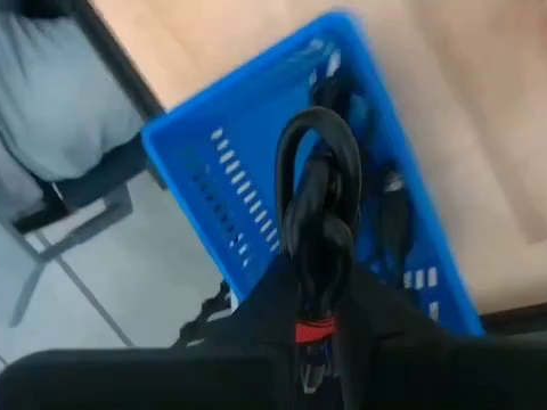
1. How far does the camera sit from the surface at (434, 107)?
Around 0.18 m
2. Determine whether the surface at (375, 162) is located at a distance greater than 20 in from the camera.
No
